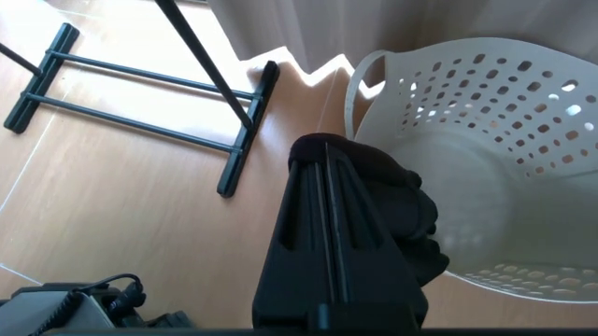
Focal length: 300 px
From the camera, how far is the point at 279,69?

Somewhere near 864 millimetres.

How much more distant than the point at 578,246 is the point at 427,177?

Just about 262 millimetres.

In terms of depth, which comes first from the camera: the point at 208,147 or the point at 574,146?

The point at 574,146 is the nearer one.

